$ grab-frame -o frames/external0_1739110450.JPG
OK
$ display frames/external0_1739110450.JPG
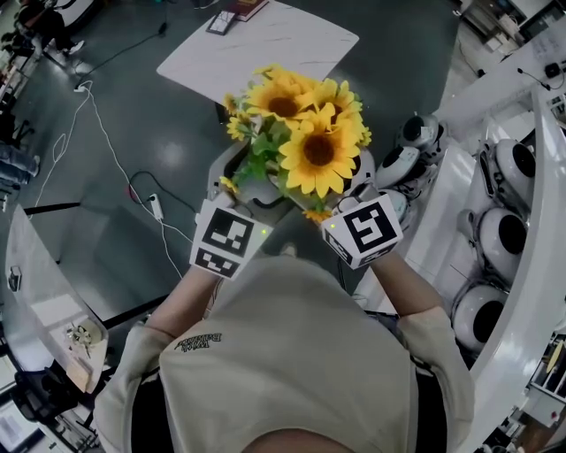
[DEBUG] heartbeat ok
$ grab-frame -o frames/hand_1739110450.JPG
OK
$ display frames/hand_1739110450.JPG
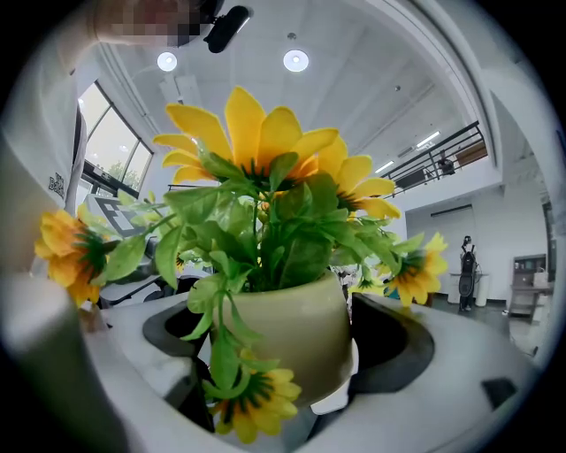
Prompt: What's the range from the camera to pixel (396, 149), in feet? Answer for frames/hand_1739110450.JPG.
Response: 13 ft.

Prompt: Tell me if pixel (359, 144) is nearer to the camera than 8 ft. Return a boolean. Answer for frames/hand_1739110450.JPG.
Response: False

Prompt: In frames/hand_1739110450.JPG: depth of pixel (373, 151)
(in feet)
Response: 15 ft.

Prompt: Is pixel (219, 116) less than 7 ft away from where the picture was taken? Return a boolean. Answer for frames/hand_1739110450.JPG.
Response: False

